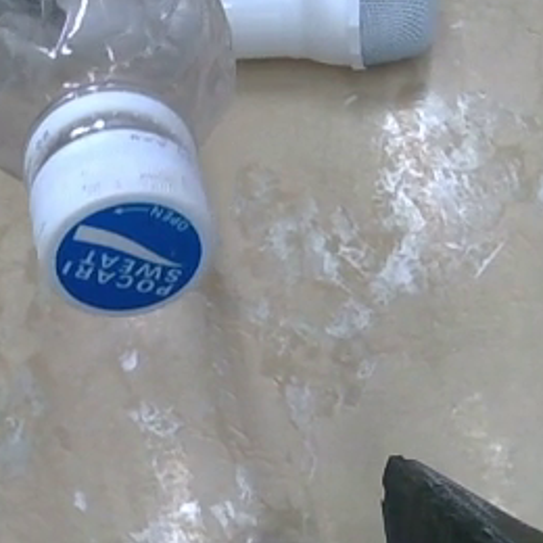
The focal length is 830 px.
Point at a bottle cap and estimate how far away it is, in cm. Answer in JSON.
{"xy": [120, 216], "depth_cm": 12.7}
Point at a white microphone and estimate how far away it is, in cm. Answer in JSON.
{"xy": [362, 11], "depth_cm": 34.5}
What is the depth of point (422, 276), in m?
0.366
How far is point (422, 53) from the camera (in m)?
0.381
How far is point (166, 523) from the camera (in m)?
0.378
